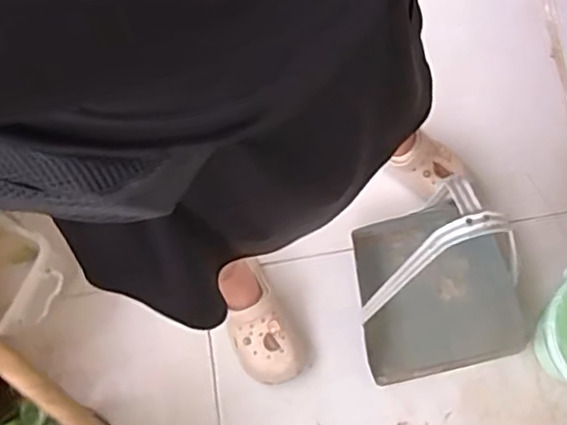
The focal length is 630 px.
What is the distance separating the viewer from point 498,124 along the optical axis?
1.311m

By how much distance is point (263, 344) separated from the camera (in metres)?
1.128

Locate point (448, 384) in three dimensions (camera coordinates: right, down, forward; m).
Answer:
(0.308, 0.321, 1.130)

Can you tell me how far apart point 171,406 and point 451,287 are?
0.567 meters

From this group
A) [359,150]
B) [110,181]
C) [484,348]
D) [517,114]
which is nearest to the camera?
[110,181]

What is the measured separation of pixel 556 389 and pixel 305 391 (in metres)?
0.477

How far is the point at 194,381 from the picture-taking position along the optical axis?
119.3 cm

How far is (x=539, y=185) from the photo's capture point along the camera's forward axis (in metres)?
1.236

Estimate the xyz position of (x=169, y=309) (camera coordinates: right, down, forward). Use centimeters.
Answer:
(-12.0, 10.7, 71.3)

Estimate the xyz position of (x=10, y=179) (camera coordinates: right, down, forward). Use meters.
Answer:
(-0.143, -0.017, 0.367)

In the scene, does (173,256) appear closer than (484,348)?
Yes

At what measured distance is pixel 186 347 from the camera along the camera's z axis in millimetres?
1210

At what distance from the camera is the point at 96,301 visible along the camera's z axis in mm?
1236

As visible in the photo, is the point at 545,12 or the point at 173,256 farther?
the point at 545,12

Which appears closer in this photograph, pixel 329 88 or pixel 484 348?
pixel 329 88

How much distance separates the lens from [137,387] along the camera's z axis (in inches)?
47.08

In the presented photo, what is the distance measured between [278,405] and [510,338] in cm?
44.6

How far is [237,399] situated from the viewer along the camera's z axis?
117.6 cm

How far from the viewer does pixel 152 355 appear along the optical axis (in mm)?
1213

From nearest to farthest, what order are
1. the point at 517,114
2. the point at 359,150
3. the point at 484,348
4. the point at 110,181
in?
1. the point at 110,181
2. the point at 359,150
3. the point at 484,348
4. the point at 517,114

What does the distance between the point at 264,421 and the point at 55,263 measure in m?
0.459

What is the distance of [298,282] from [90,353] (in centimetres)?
39.5

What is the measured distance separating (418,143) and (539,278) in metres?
0.355
